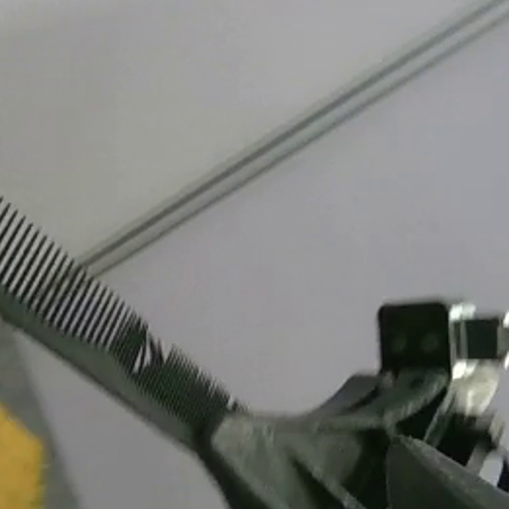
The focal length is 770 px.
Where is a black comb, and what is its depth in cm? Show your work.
Location: (121, 348)
Edge pixels: (3, 318), (62, 250)
Apparent span = sqrt((62 - 3)^2 + (318 - 250)^2) = 90 px
Actual span ≈ 2.5 cm
Distance = focal length * actual span / apparent span = 770 * 2.5 / 90 = 21.4 cm
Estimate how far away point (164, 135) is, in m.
0.813
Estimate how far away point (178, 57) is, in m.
0.703
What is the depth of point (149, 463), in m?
0.939
